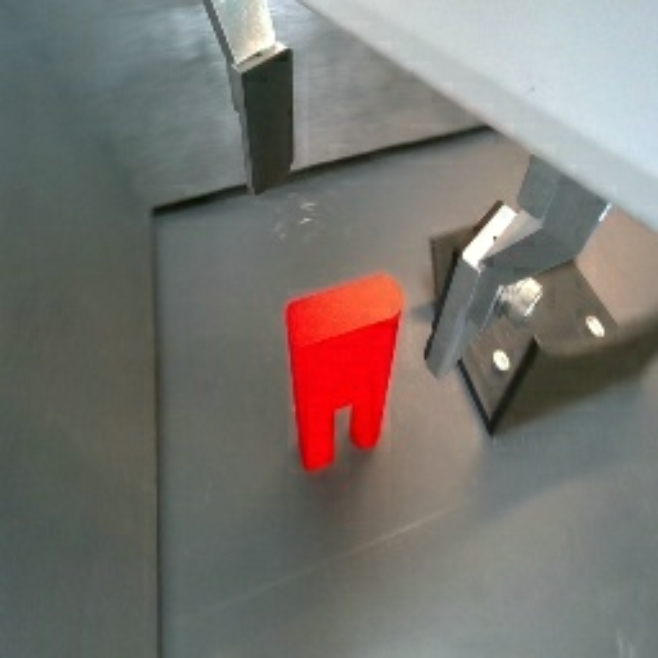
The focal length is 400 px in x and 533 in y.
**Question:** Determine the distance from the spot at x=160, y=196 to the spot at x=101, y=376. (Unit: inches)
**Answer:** The distance is about 6.0 inches.

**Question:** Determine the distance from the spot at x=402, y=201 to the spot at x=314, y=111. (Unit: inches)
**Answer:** The distance is about 4.0 inches.

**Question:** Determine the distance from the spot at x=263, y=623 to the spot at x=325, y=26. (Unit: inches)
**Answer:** The distance is about 14.0 inches.

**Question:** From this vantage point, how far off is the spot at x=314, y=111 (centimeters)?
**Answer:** I'd estimate 36.5 centimeters.

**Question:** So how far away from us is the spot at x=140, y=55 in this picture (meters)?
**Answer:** The spot at x=140, y=55 sits about 0.334 meters away.

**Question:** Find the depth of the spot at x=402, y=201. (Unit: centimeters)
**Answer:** Roughly 36.1 centimeters.

